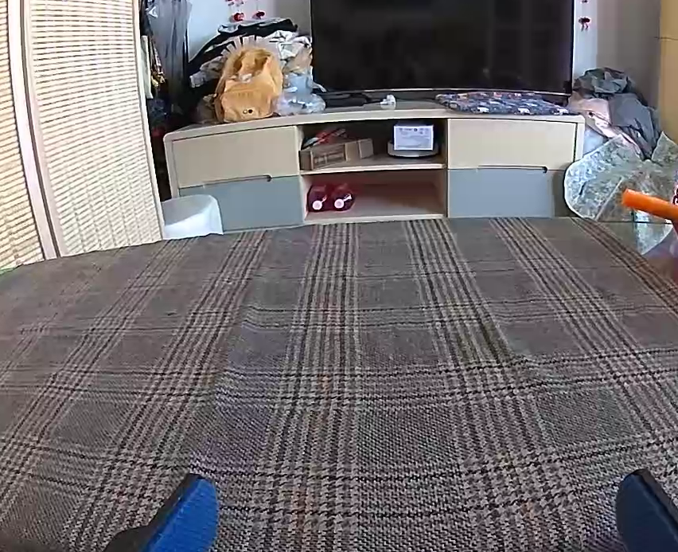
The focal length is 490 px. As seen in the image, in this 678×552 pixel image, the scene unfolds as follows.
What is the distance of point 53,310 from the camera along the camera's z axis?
542 mm

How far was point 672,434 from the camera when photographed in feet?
0.841

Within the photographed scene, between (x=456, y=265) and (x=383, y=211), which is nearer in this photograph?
(x=456, y=265)

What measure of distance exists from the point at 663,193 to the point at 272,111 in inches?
52.93

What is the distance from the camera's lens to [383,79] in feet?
6.142

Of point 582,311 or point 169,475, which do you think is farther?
point 582,311

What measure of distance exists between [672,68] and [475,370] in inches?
74.55

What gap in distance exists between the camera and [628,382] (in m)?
0.314

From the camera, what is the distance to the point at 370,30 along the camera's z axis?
1793mm

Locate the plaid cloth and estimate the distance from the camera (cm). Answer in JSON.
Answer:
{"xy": [333, 376], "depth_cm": 36.3}

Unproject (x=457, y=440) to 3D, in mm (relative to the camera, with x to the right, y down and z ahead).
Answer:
(73, 102, 286)

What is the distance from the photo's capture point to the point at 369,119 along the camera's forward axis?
158.9 centimetres

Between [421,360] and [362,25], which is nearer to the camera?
[421,360]

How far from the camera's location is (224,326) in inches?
17.87

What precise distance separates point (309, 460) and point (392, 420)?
0.062m

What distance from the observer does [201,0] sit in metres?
1.898

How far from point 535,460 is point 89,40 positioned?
1.169m

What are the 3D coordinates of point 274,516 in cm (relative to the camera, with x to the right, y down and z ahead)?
(-3.9, 13.0, 24.7)
